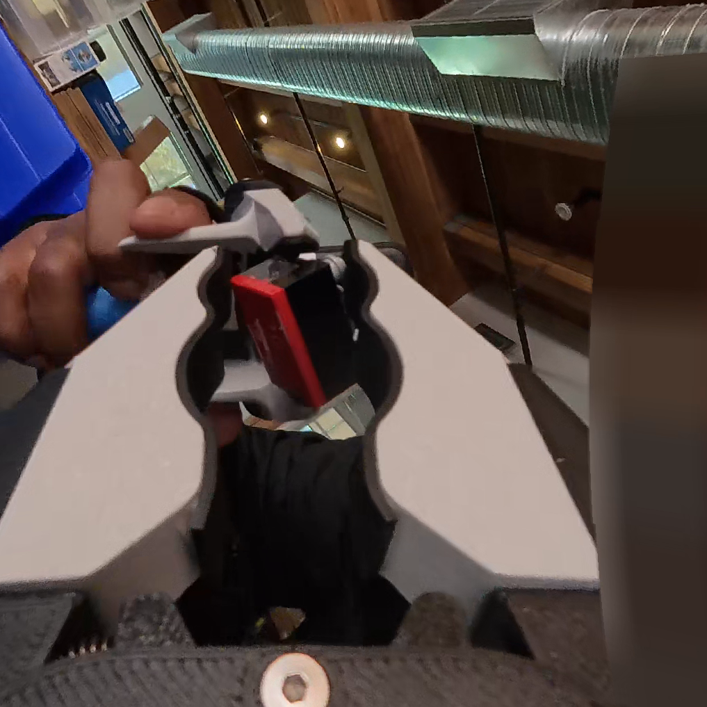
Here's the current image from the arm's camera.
**Question:** So how far away from us is the spot at column 403, row 703 in this picture? No need to be exact.
**Answer:** 2 inches

**Question:** Which lies at a shorter distance from the camera: the spot at column 221, row 595 or the red plate at column 279, row 331?
**Answer:** the red plate at column 279, row 331

**Question:** Is it the spot at column 464, row 222 or the spot at column 188, row 506 that's closer to the camera?
**Answer:** the spot at column 188, row 506

